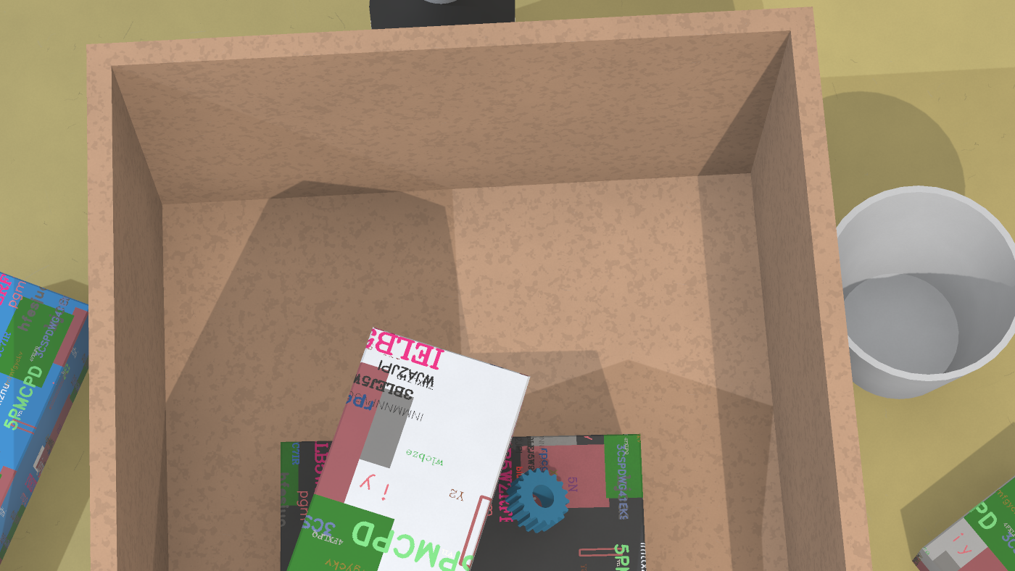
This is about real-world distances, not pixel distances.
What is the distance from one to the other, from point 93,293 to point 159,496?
14.8 cm

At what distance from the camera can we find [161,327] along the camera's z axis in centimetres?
115.3

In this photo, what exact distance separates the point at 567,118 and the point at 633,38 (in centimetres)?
8.8

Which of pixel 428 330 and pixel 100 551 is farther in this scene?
pixel 428 330

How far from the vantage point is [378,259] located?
1.18 meters

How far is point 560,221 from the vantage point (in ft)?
3.88

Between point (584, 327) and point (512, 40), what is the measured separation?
185 mm

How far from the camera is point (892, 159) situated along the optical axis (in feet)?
3.93

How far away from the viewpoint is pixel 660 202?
1.19 meters

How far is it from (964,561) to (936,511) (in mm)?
42

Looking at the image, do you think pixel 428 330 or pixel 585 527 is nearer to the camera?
pixel 585 527

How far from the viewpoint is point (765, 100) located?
1105mm

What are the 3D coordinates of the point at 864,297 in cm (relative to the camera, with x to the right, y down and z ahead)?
(16.7, 0.6, 117.1)

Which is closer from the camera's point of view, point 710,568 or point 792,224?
point 792,224

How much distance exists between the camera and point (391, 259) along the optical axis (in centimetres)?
117.7

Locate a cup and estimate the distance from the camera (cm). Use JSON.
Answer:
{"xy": [924, 289], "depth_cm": 117.3}

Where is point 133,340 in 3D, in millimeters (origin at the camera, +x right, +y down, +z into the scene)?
(-157, 23, 1050)

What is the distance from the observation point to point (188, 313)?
1.17m
